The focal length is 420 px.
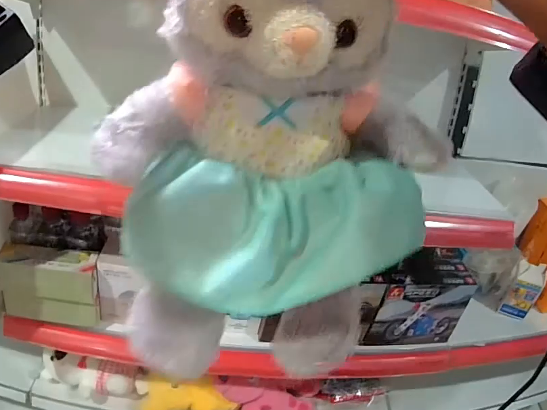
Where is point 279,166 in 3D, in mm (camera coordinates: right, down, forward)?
(4, -23, 251)

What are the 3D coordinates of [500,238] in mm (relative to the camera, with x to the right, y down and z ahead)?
(390, 63, 630)

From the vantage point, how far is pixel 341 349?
0.296m

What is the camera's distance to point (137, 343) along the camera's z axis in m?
0.260

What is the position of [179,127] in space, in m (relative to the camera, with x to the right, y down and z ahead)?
(-0.060, -0.050, 0.259)

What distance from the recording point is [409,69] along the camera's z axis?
809 millimetres

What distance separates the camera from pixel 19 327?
651mm

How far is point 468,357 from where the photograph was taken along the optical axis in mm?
806

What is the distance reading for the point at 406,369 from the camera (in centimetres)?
77.6

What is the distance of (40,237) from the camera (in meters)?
0.649

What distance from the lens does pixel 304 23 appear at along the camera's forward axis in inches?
7.30

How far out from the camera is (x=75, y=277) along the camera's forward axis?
1.979ft
